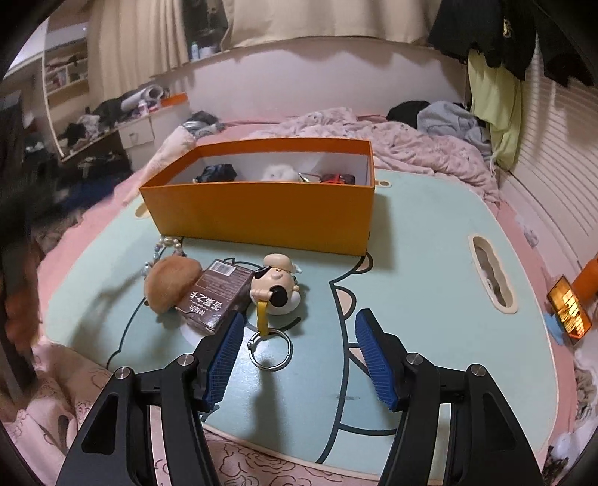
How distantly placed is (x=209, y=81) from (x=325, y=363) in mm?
1738

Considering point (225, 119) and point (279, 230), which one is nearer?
point (279, 230)

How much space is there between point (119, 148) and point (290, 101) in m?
1.377

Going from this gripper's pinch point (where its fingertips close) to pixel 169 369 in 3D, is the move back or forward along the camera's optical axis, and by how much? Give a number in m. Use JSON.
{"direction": "back", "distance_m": 0.064}

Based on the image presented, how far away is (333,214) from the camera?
0.577 ft

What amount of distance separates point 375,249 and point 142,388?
0.200 m

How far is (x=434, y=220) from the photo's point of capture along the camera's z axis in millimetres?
228

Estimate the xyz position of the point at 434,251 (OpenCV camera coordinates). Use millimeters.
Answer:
(131, -3, 195)

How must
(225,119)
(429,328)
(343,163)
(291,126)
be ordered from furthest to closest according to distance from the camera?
(225,119), (291,126), (343,163), (429,328)

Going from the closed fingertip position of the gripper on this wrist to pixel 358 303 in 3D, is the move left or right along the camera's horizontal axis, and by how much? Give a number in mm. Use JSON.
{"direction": "right", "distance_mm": 44}

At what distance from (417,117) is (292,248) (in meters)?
1.152

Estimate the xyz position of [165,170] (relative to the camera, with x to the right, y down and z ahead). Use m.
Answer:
(-0.165, -0.104, 0.237)

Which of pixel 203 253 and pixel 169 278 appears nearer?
pixel 169 278

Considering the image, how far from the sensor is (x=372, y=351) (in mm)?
87

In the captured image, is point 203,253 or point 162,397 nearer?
point 162,397

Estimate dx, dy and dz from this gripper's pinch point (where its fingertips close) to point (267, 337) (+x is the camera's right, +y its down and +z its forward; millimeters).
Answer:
(-22, 20, 21)

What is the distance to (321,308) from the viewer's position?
0.538 feet

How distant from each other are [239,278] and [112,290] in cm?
16.1

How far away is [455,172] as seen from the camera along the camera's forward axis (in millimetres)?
648

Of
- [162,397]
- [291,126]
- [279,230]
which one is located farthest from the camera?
[291,126]

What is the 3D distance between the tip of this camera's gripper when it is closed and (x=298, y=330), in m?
0.028

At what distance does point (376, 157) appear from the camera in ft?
2.175

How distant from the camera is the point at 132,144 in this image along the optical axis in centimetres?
114.8

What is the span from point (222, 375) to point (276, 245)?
5.72 inches

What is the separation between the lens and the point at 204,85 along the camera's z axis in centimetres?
118.5

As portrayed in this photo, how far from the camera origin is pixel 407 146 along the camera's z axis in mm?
791

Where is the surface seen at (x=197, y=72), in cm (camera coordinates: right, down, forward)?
(-70.3, -126.9, 111.3)
